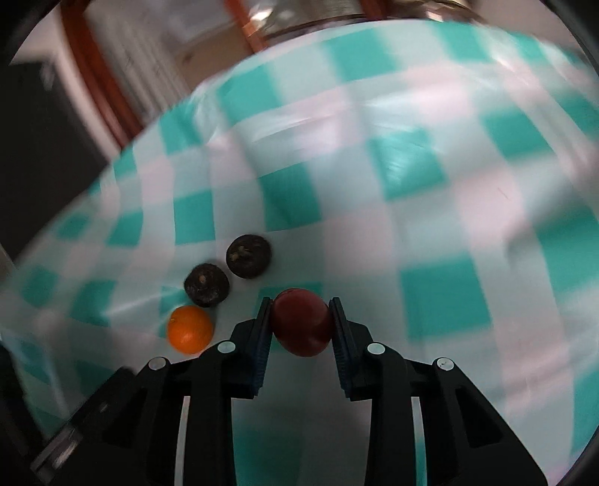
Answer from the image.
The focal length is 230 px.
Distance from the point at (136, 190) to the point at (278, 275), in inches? About 9.2 in.
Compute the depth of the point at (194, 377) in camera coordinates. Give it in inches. About 2.4 in.
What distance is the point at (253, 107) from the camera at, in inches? About 7.2 in.
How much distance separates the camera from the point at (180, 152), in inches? About 8.7 in.
